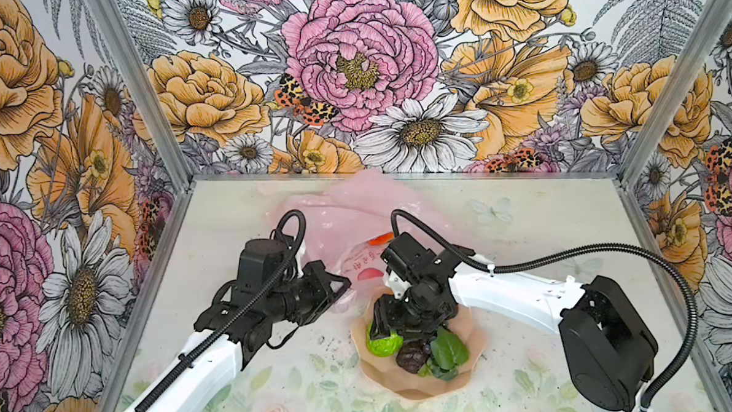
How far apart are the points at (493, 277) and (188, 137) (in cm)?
91.1
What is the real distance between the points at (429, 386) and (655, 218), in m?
0.74
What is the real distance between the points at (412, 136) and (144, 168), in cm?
65.0
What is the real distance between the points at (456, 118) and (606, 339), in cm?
76.0
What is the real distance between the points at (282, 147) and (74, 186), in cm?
49.1
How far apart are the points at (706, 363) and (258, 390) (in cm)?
90.6
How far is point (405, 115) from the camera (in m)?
1.14
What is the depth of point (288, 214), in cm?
73.0
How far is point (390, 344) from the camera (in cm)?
86.3
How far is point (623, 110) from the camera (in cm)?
114.5
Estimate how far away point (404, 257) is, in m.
0.74
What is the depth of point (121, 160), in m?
1.00
